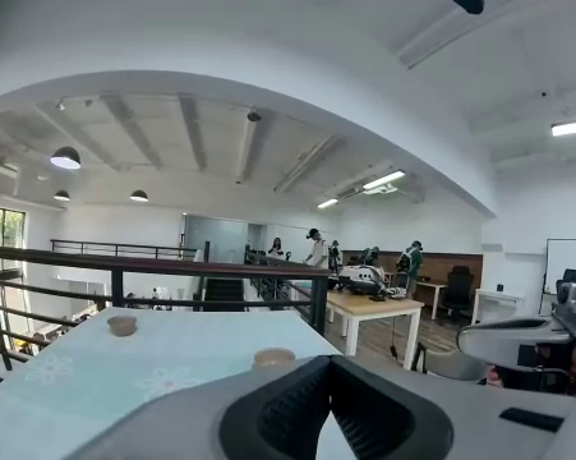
less depth (the point at (475, 164) vs the point at (353, 332)):
the point at (353, 332)
the point at (397, 114) z distance from camera:
5.2 feet
camera-nearest of the point at (196, 132) and the point at (479, 188):
the point at (479, 188)
range the point at (479, 188) to the point at (196, 132):
19.1 feet
